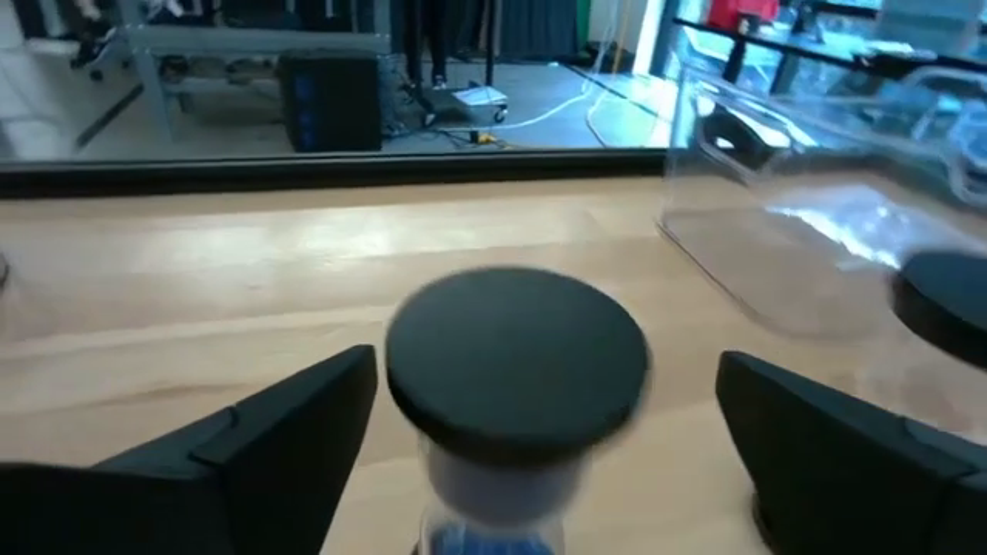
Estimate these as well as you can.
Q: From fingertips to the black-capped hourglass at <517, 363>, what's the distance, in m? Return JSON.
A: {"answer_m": 0.028}
